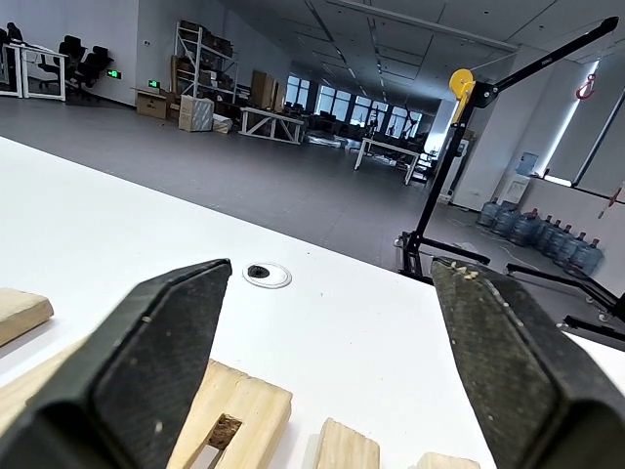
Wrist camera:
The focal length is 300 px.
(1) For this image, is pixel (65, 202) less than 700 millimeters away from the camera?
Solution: Yes.
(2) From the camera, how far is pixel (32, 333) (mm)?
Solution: 218 millimeters.
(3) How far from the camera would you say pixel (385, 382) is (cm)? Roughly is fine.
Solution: 26 centimeters.
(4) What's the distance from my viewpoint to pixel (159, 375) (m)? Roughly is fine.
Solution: 0.06 meters.
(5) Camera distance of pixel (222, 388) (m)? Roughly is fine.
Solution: 0.19 meters.
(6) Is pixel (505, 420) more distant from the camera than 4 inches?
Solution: No.
